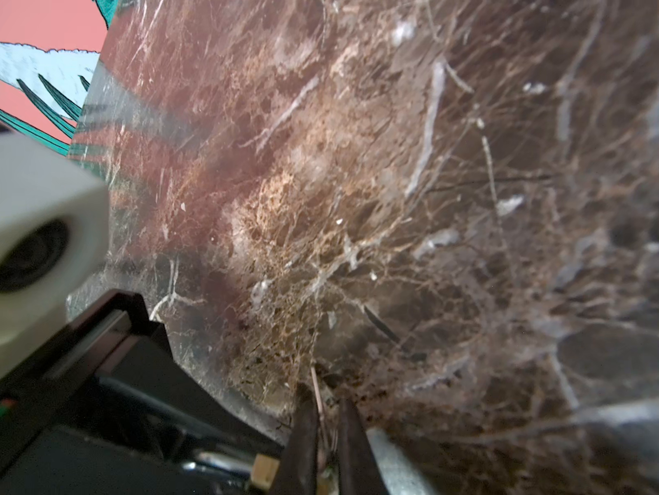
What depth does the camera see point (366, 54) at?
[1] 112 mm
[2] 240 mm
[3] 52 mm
1

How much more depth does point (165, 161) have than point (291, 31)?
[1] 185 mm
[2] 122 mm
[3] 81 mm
3

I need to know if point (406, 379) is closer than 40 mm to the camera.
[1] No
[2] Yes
1

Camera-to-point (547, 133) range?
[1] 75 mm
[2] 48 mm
1

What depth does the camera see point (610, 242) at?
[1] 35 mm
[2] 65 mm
2

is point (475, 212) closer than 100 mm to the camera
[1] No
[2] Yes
2

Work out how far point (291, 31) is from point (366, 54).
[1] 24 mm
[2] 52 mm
2

